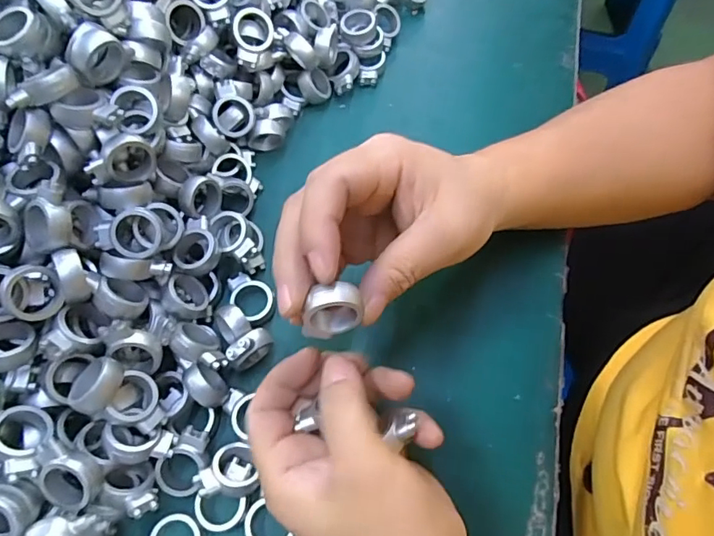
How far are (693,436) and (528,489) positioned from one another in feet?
0.27

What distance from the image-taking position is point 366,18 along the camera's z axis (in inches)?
14.32

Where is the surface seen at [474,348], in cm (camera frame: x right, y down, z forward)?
(7.0, 4.8, 29.3)

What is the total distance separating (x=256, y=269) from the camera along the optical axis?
30.3cm

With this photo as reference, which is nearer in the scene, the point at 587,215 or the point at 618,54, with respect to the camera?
the point at 587,215

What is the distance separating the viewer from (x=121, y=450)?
0.757ft

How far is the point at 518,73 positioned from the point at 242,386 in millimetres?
302

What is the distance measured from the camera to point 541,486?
259mm

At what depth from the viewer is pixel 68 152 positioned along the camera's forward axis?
10.10 inches

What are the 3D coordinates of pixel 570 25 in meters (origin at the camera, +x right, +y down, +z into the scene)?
(0.169, -0.193, 0.391)

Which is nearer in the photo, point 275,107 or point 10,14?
point 10,14

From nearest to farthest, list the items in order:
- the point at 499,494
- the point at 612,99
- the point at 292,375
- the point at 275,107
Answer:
1. the point at 292,375
2. the point at 499,494
3. the point at 612,99
4. the point at 275,107

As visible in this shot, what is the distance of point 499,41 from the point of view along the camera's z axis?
388 mm

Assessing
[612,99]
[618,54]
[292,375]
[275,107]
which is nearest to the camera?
[292,375]

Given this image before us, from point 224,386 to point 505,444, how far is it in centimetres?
15.7

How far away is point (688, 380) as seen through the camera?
0.24 metres

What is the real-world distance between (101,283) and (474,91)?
28.7 centimetres

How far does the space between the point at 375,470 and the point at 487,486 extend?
4.01 inches

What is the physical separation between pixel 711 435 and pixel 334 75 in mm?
314

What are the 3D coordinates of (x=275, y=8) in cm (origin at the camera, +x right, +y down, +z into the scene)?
(-5.6, -17.7, 33.7)

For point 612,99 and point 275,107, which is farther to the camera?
point 275,107

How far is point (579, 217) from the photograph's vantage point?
0.29m

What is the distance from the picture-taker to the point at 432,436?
0.22 meters
